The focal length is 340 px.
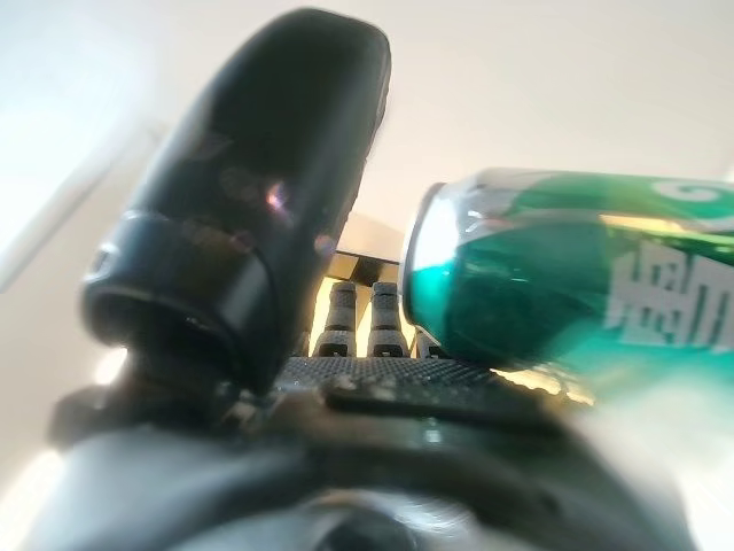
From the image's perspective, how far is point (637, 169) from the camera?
306mm

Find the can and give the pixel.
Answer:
(574, 264)
